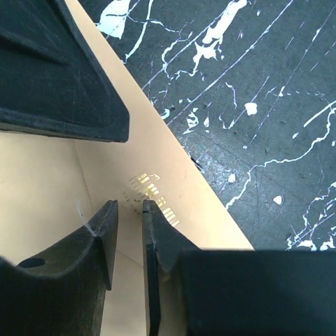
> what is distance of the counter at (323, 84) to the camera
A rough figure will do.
about 157 millimetres
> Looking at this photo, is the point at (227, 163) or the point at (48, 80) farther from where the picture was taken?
the point at (227, 163)
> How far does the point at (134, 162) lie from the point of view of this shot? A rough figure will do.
about 149 millimetres
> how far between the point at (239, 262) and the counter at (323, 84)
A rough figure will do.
about 151 millimetres
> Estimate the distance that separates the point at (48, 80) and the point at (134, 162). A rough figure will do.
about 66 millimetres
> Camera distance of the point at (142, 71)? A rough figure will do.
about 148 millimetres
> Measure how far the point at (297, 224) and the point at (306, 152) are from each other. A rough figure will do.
about 37 millimetres
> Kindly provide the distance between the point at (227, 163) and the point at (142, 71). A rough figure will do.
about 63 millimetres
